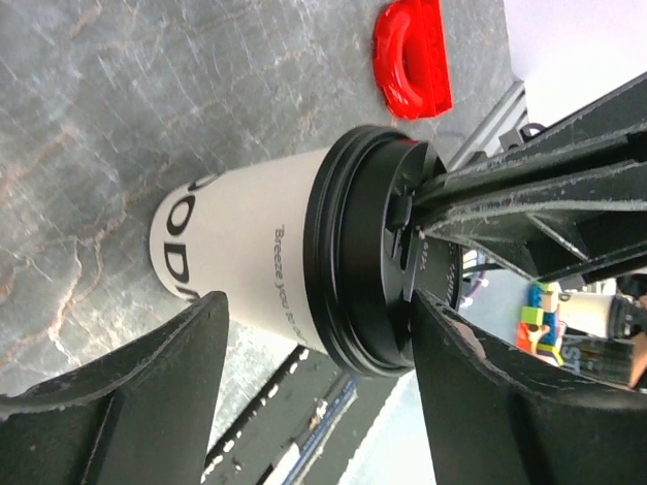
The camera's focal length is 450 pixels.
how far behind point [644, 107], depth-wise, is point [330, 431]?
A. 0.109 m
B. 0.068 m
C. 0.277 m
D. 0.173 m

D.

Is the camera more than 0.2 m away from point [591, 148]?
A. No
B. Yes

A.

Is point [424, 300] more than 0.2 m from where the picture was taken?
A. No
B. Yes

A.

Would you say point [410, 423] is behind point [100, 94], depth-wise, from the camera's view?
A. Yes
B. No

A.

